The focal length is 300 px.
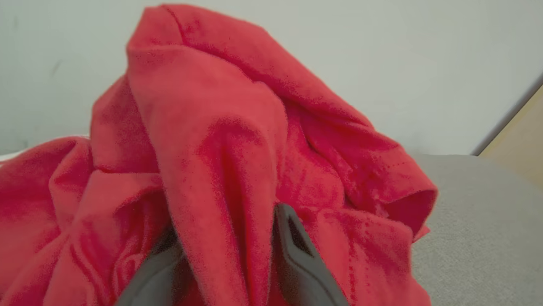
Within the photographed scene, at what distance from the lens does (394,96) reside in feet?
1.794

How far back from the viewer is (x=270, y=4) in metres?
0.352

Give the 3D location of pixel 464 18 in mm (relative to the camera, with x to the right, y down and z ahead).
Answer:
(297, -207, 515)

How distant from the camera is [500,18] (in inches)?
21.86

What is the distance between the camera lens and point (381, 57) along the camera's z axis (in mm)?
484

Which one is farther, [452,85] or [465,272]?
[452,85]

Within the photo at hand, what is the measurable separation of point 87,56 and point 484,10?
57.9 centimetres

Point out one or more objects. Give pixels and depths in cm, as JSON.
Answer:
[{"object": "seat", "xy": [511, 255], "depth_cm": 23.8}]

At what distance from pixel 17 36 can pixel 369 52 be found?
423 mm

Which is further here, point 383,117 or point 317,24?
point 383,117

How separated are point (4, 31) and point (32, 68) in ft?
0.118

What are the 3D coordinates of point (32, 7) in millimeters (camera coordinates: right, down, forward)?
(-203, -125, 245)

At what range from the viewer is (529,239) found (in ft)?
0.909

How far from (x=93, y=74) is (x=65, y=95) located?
1.45 inches

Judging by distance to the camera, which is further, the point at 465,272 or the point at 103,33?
the point at 103,33

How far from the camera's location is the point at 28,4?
0.794 feet

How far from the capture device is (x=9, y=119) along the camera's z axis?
0.279 meters

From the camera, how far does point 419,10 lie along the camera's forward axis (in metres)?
0.465
